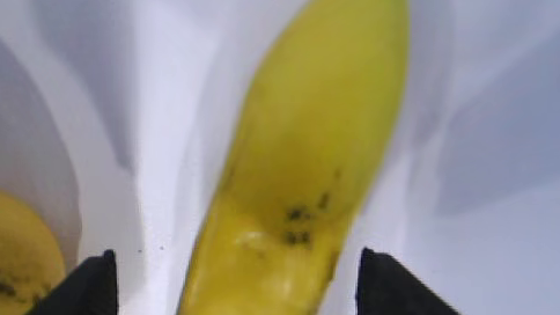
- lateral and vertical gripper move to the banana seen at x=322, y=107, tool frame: Right by 19 mm, then up by 37 mm
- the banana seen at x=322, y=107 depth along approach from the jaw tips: 13 mm
